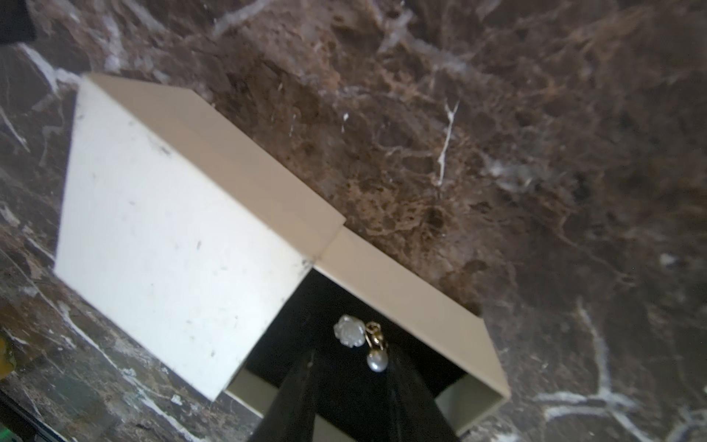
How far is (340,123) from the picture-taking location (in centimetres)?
9.0

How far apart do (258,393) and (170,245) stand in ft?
0.222

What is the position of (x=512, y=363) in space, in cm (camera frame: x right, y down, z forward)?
(6.8, 5.7, 10.5)

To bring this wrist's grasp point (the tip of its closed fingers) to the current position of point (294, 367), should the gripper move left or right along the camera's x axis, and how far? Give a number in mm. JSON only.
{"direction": "left", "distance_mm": 20}

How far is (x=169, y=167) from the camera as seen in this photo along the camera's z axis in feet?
0.224

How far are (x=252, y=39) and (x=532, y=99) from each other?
0.095 m

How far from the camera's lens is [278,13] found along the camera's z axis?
0.275 ft

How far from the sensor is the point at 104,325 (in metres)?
0.166

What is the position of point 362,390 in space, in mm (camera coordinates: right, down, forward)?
(4, 63, 98)

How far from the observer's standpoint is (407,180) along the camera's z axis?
0.091 meters

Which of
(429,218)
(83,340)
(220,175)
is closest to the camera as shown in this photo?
(220,175)

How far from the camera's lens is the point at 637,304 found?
8.7cm

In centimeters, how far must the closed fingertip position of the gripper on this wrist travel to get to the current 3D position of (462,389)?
3.8

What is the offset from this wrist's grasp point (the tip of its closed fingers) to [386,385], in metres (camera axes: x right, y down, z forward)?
(0.012, 0.007, -0.002)

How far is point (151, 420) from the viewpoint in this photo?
193 millimetres

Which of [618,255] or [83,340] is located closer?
[618,255]

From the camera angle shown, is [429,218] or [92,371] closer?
[429,218]

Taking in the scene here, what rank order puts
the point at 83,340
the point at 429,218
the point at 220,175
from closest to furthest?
the point at 220,175 → the point at 429,218 → the point at 83,340

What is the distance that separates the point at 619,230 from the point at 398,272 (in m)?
0.073

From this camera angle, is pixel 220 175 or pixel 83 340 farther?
pixel 83 340

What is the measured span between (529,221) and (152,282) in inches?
5.15

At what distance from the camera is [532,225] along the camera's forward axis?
87 millimetres

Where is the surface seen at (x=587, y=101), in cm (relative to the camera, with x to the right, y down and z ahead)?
(6.9, -3.2, 7.3)

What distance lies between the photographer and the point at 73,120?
0.118 meters

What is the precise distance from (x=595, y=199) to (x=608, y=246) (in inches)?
0.67

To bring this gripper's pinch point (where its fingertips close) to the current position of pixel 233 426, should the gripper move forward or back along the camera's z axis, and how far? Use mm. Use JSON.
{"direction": "forward", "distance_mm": 73}

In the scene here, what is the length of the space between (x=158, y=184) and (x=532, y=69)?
0.373 ft
